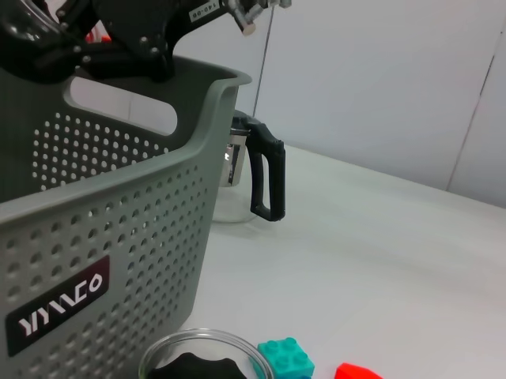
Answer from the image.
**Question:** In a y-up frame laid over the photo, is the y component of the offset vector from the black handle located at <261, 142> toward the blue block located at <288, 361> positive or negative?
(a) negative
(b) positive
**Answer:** a

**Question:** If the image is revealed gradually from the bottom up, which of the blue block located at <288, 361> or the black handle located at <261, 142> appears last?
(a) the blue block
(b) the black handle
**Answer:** b

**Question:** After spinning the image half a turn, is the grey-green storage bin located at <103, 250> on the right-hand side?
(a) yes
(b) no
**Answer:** a

